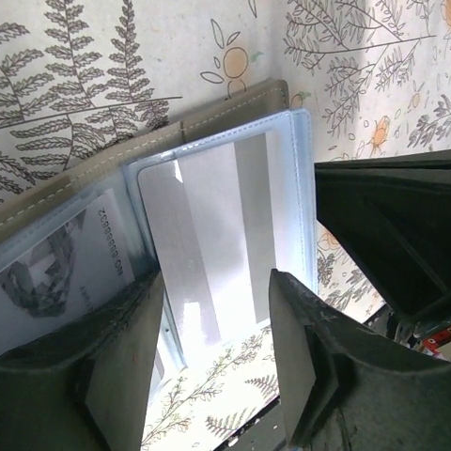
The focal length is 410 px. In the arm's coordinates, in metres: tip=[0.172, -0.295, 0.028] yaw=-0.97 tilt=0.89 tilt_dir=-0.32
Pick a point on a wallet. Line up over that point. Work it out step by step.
Wallet: pixel (158, 207)
Spot straight below the gripper: (204, 274)
Offset right in the picture ≈ -0.016 m
Offset up in the picture ≈ 0.029 m
Picture right, in the arm's axes = (cos(yaw), sin(yaw)) = (cos(-0.97), sin(-0.97)) = (0.565, -0.825)
Picture up, in the arm's axes = (-sin(yaw), cos(yaw)) = (0.825, 0.565)
Move = offset right * picture right + offset up * picture up = -0.016 * (0.565, -0.825) + 0.029 * (0.825, 0.565) = (0.015, 0.030) m
New position = tip + move = (0.172, -0.295) + (0.015, 0.030) = (0.187, -0.265) m
Distance to move = sqrt(0.015^2 + 0.030^2) = 0.034 m
Lined up before the move (within 0.02 m)? 0.034 >= 0.02, so no
